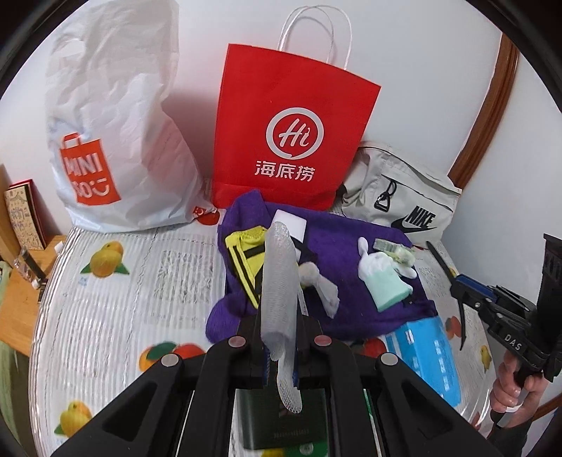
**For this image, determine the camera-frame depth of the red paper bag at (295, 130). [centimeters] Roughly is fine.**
28 centimeters

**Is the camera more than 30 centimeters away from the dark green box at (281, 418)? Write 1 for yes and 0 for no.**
0

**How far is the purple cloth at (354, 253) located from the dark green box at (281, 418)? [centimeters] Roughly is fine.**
30 centimeters

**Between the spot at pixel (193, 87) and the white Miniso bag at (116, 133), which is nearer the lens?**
the white Miniso bag at (116, 133)

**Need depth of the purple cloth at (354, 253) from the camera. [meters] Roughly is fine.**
0.37 meters

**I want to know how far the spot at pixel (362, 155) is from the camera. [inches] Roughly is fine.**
15 inches

